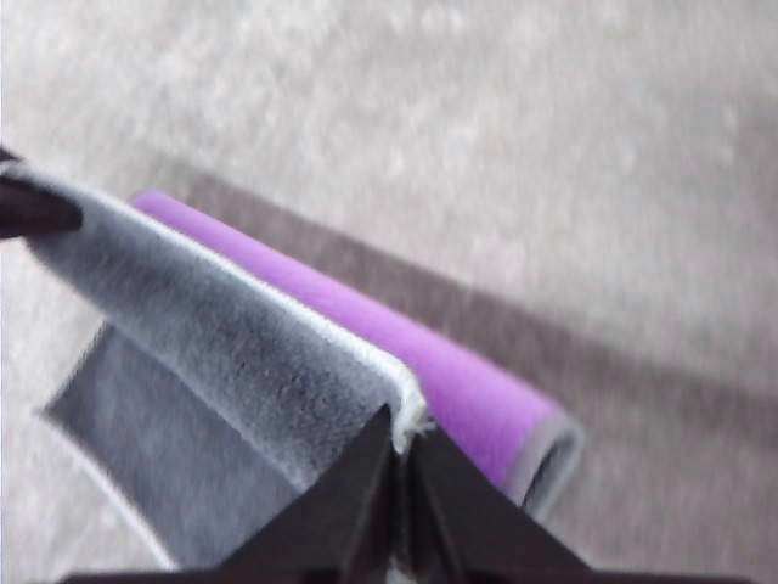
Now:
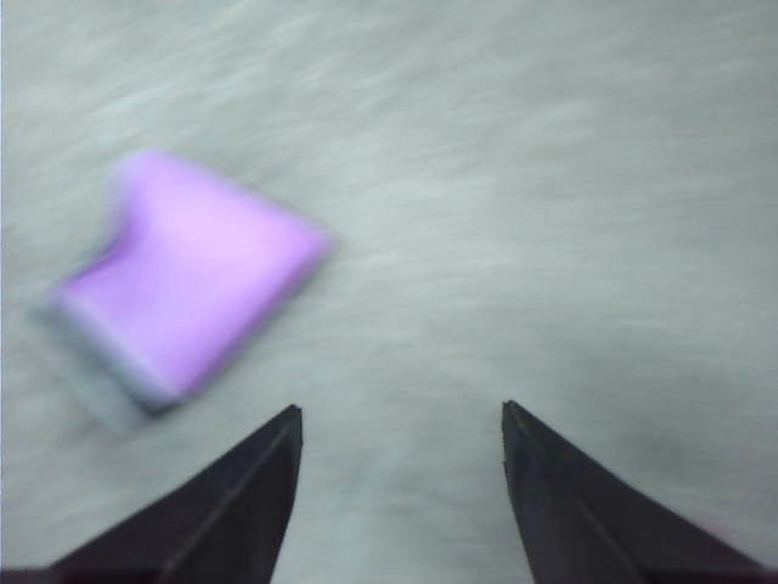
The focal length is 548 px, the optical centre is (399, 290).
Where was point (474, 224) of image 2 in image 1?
[482, 198]
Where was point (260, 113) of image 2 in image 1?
[213, 77]
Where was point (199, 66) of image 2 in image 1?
[156, 29]
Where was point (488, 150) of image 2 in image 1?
[500, 52]
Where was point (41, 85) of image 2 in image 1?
[33, 101]
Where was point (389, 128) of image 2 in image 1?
[358, 54]
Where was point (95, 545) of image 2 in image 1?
on the gripper
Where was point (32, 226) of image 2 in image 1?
[29, 279]
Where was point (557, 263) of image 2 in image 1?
[626, 256]
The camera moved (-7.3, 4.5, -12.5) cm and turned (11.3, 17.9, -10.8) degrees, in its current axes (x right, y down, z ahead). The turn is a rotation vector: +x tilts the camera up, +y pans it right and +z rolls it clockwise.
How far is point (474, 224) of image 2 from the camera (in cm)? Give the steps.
Match in image 1: (482, 198)
Lens distortion: small
With the camera's turn undone = (482, 198) rotated by (-11.3, -17.9, 10.8) degrees = (315, 308)
Shift in x = 315 - 474 = -159 px
Pixels from centre = 315 - 399 = -84 px
Depth = (focal length * move right - pixels from centre * move ahead) / shift = (548 * (-7.3) - (-84) * (-12.5)) / (-159) = (-4000.4 - 1050) / (-159) = -5050.4 / (-159) = 31.8 cm
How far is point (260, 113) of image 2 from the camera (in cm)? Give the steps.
Match in image 1: (213, 77)
Lens distortion: small
With the camera's turn undone = (213, 77) rotated by (-11.3, -17.9, 10.8) degrees = (54, 121)
Shift in x = 54 - 260 = -206 px
Pixels from centre = 54 - 399 = -345 px
Depth = (focal length * move right - pixels from centre * move ahead) / shift = (548 * (-7.3) - (-345) * (-12.5)) / (-206) = (-4000.4 - 4312.5) / (-206) = -8312.9 / (-206) = 40.4 cm
